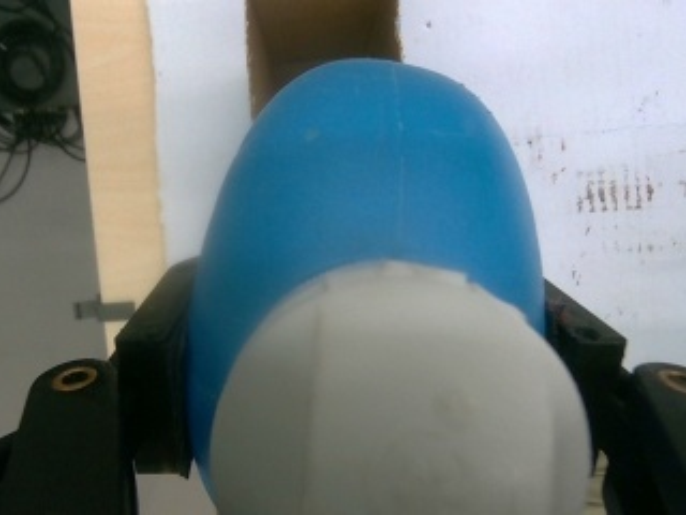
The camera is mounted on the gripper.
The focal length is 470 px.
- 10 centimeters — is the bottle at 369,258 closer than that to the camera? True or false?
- True
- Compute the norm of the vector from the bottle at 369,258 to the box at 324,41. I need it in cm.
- 39.0 centimeters
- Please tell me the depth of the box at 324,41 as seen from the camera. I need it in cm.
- 40.7 centimeters
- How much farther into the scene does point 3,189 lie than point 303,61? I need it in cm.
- 66.8 centimeters
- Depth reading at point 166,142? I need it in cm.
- 46.4 centimeters
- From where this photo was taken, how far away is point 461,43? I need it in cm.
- 45.8 centimeters
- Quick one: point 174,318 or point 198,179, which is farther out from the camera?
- Point 198,179
